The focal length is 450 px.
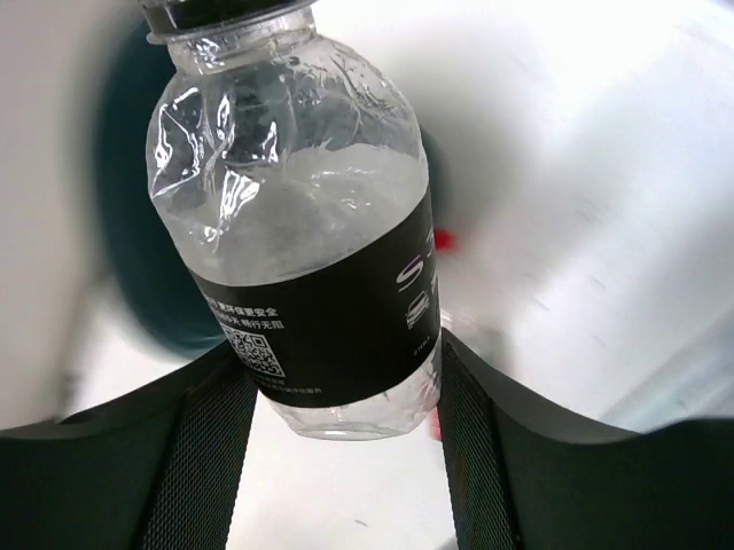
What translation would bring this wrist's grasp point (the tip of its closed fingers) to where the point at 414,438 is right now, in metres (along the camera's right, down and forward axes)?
(0.059, 0.158, 0.350)

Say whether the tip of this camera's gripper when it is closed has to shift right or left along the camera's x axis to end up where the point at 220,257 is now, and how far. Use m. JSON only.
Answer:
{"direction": "left", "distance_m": 0.025}

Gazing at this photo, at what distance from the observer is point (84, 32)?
550 mm

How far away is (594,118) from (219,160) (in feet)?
1.163

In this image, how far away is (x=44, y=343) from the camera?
848 mm

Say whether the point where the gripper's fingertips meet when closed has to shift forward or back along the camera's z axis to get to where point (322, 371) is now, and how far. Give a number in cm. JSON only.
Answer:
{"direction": "back", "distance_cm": 4.1}

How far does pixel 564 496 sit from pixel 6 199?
0.786 metres

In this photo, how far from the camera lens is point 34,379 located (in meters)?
0.897

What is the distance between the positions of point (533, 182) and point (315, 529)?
0.524 meters

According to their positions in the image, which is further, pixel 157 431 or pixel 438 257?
pixel 438 257

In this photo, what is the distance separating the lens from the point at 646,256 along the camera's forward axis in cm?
35.4

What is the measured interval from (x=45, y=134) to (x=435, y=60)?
0.528m

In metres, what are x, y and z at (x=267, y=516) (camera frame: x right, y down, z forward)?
(-0.147, 0.346, 0.658)

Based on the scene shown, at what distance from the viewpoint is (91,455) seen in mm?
55

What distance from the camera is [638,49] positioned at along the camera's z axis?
33.7 cm

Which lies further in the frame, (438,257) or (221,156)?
(438,257)

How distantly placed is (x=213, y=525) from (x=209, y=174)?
0.077 meters

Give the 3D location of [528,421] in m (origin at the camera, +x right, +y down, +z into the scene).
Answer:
(0.026, 0.023, 0.073)

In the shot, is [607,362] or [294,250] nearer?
[294,250]

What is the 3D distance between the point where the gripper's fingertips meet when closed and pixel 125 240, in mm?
289

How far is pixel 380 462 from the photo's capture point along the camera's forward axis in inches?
20.90

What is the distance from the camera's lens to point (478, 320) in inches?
17.26

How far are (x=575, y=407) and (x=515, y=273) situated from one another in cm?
13.2

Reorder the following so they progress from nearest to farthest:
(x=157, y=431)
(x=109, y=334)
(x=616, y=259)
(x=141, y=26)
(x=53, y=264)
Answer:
1. (x=157, y=431)
2. (x=141, y=26)
3. (x=616, y=259)
4. (x=53, y=264)
5. (x=109, y=334)

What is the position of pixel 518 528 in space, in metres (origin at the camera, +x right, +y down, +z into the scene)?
(0.023, 0.038, 0.068)

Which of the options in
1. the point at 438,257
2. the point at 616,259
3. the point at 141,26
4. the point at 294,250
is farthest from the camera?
the point at 438,257

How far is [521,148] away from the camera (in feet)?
1.291
